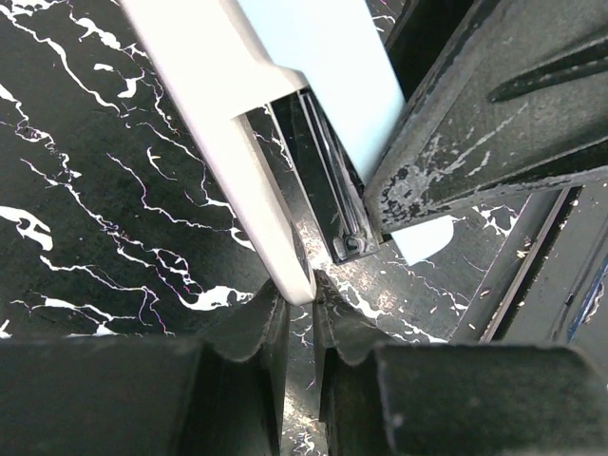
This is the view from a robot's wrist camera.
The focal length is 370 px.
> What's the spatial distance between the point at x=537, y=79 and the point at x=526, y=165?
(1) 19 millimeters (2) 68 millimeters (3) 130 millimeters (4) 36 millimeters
(1)
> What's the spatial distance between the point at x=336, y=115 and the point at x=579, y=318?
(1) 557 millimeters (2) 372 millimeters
(2)
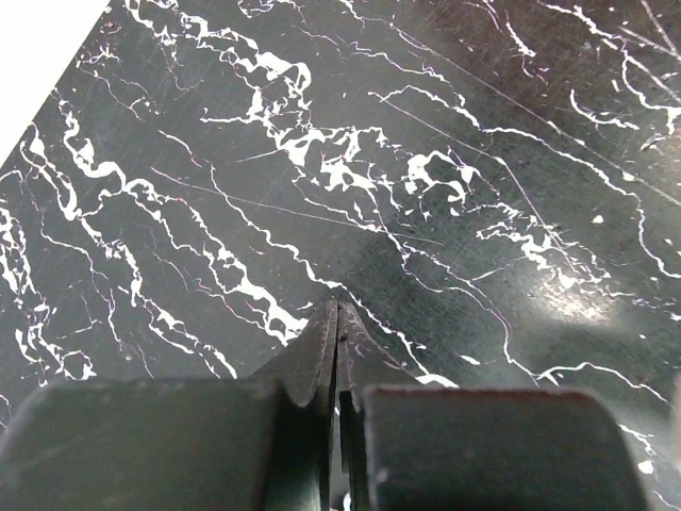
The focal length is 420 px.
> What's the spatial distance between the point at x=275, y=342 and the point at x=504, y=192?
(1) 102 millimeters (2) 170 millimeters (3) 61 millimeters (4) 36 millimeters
(2)
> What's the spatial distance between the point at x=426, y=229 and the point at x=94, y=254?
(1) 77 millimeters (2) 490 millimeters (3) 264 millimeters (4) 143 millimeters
(3)
